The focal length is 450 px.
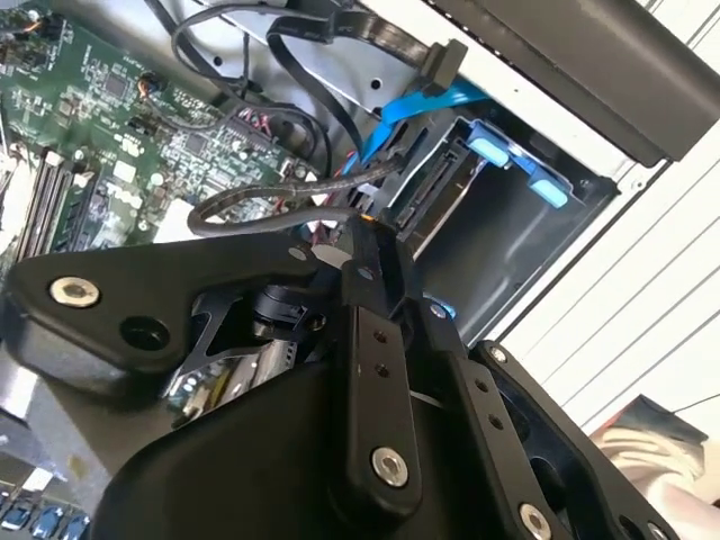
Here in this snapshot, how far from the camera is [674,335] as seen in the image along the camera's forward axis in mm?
402

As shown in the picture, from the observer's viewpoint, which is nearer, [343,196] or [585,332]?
[343,196]

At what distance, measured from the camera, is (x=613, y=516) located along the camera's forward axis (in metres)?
0.08

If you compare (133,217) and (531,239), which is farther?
(133,217)

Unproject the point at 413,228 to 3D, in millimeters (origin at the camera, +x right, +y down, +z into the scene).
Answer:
(24, -17, 196)

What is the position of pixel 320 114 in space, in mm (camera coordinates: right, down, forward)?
(-26, -106, 307)

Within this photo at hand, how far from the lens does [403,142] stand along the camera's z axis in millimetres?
207

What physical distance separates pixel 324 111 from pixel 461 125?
0.16m

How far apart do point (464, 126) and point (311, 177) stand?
15.8 cm

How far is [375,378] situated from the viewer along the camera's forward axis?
8.2cm

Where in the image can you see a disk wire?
[282,191]

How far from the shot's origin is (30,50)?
27.9 cm

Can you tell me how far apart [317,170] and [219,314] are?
234mm

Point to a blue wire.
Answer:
(416, 107)

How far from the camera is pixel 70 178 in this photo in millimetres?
299

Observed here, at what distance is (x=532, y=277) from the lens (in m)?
0.20

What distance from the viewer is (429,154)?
179 millimetres

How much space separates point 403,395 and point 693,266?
0.39m

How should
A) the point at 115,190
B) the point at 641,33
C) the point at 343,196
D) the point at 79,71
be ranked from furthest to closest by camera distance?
the point at 115,190
the point at 79,71
the point at 343,196
the point at 641,33
